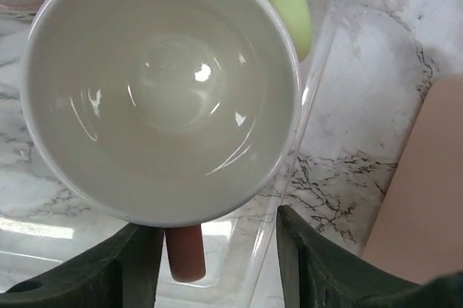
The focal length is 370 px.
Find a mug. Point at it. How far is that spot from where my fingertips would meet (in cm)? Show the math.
Where the fingertips would meet: at (222, 213), depth ≈ 14.9 cm
Mug: at (161, 93), depth ≈ 13.0 cm
Forward = object depth - fingertip depth = 13.0 - 14.9 = -1.9 cm
Right of the fingertips ≈ -2.0 cm
Down from the fingertips ≈ -4.4 cm
Total distance = sqrt(forward^2 + right^2 + down^2) = sqrt((-1.9)^2 + (-2.0)^2 + (-4.4)^2) = 5.2 cm
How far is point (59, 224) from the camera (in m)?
0.218
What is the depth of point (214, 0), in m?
0.109
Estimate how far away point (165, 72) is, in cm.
12.7
